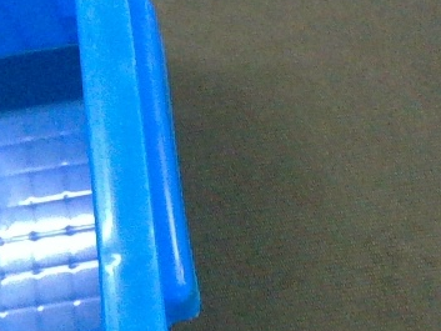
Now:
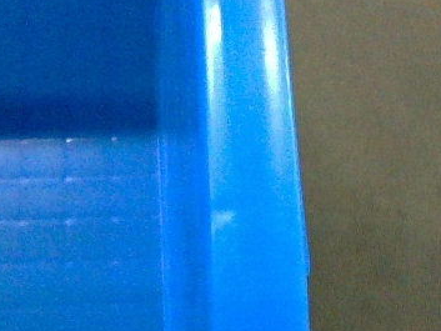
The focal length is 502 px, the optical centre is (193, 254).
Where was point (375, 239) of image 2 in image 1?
[406, 273]
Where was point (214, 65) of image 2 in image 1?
moved
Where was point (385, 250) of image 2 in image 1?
[420, 286]
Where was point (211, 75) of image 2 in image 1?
moved
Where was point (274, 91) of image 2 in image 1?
moved
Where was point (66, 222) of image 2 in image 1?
out of view
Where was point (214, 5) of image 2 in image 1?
moved
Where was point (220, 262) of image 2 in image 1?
moved
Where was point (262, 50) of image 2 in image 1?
moved
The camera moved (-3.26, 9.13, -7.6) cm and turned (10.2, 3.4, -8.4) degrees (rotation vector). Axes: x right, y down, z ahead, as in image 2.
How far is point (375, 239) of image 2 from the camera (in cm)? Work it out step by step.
In image 1: (406, 273)
Lens distortion: small
With the camera's turn undone = (406, 273) rotated by (-10.2, -3.4, 8.4) degrees = (366, 392)
Parallax in y = 392 - 239 = 153 px
Pixels from centre = 392 - 254 = 138 px
Depth = (focal length × move down - pixels from centre × move ahead) / parallax = (502 × 9.13 - 138 × (-7.6)) / 153 = (4583.26 - (-1048.8)) / 153 = 5632.06 / 153 = 36.8 cm
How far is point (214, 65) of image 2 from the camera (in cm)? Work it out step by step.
In image 1: it moved, so can't triangulate
Depth ≈ 8.5 cm
